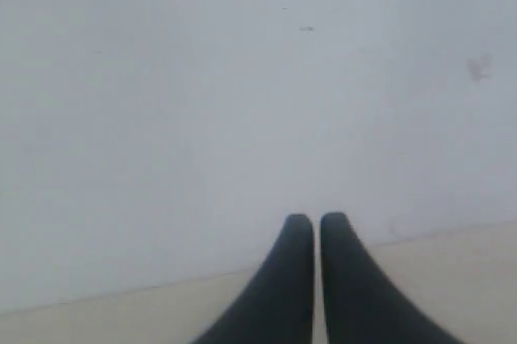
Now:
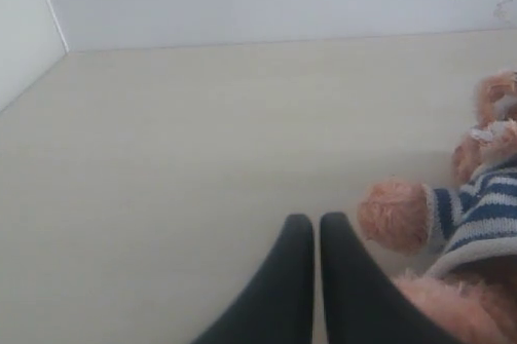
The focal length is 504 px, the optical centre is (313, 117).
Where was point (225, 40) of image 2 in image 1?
[125, 289]
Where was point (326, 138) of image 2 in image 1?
out of view
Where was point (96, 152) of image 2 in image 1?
out of view
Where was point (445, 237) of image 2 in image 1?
out of view
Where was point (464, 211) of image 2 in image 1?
out of view
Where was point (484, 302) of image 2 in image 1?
out of view
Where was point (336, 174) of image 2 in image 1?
out of view
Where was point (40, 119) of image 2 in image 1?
out of view
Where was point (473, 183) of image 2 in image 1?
out of view
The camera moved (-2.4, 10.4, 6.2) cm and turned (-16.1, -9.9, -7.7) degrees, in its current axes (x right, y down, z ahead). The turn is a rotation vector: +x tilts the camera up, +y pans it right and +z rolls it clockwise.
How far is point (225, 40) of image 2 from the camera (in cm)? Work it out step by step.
In image 1: (125, 289)
Lens distortion: small
Corrected for the turn = (125, 289) rotated by (16.1, 9.9, 7.7) degrees = (215, 118)
Shift in y = 118 − 40 = 78 px
Pixels from centre = 118 − 117 = 1 px
Depth = (focal length × move down − pixels from centre × move ahead) / shift = (504 × 10.4 − 1 × 6.2) / 78 = (5241.6 − 6.2) / 78 = 5235.4 / 78 = 67.1 cm
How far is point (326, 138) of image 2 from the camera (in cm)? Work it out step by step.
In image 1: out of view, so can't triangulate
Depth by eye ≈ 48.4 cm
